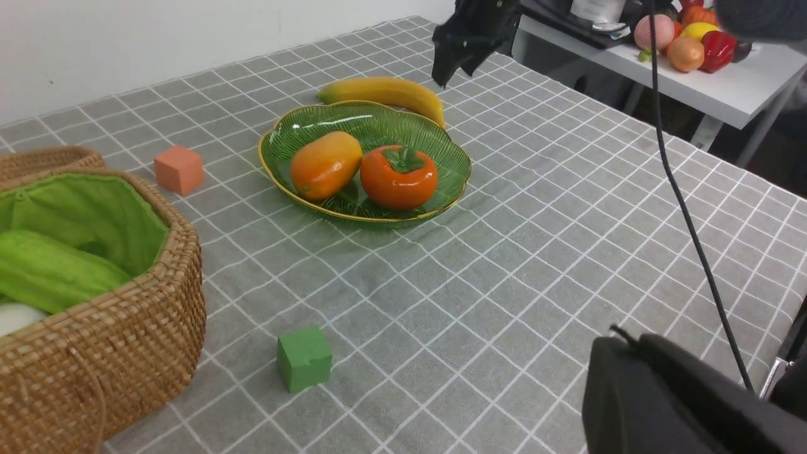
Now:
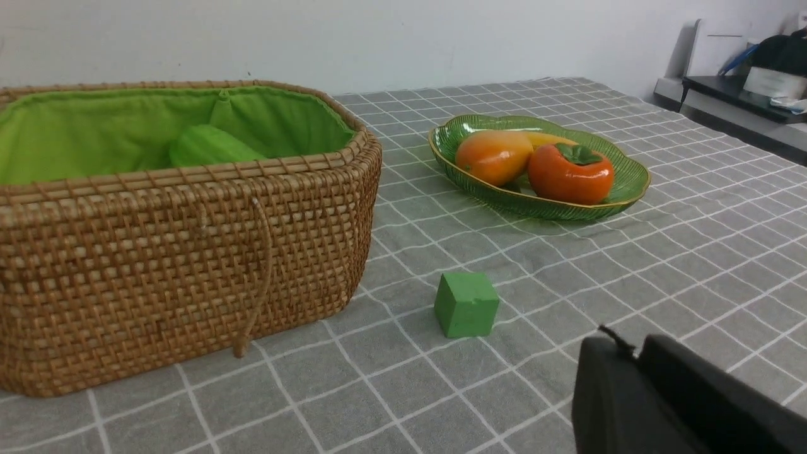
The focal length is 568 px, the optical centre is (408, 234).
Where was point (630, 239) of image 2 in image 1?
[454, 235]
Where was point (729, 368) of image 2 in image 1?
[526, 365]
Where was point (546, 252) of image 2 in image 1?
[380, 269]
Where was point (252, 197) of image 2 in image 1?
[69, 348]
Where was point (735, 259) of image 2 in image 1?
[542, 239]
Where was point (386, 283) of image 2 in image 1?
[229, 341]
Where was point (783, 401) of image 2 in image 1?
[563, 392]
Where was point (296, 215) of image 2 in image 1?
[119, 344]
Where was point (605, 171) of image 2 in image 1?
[429, 174]
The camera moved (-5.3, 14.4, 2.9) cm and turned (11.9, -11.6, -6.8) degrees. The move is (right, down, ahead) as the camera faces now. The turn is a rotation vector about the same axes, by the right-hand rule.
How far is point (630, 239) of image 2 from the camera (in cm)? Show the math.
Same point in image 1: (454, 235)
Lens distortion: small
Corrected for the turn = (454, 235) rotated by (-11.9, 11.6, 6.8) degrees = (568, 370)
Parallax in y = 370 − 239 = 131 px
Pixels from centre = 370 − 234 = 136 px
Depth = (focal length × move down − pixels from centre × move ahead) / parallax = (568 × 14.4 − 136 × 2.9) / 131 = (8179.2 − 394.4) / 131 = 7784.8 / 131 = 59.4 cm
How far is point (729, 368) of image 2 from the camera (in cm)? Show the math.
Same point in image 1: (526, 365)
Lens distortion: small
Corrected for the turn = (526, 365) rotated by (-11.9, 11.6, 6.8) degrees = (641, 534)
Parallax in y = 534 − 368 = 166 px
Pixels from centre = 534 − 234 = 300 px
Depth = (focal length × move down − pixels from centre × move ahead) / parallax = (568 × 14.4 − 300 × 2.9) / 166 = (8179.2 − 870) / 166 = 7309.2 / 166 = 44.0 cm
